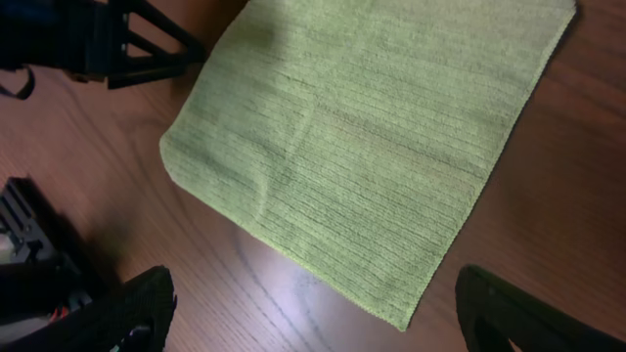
Distance of the surface at (97,219) from the lens?
[1] 275 mm
[2] 406 mm
2
How long would a straight line from the surface at (97,219) to the surface at (137,120) be?
[1] 138 mm
[2] 259 mm
1
For this image, determine the depth of the surface at (137,120).
[1] 1525 mm
[2] 780 mm
[3] 399 mm
[4] 204 mm
3
How far back from the lens is the surface at (230,199)?
[1] 158 mm
[2] 325 mm
[3] 467 mm
[4] 226 mm
2
depth from camera for the surface at (286,121)
[1] 592 mm
[2] 311 mm
[3] 2151 mm
[4] 1129 mm
2
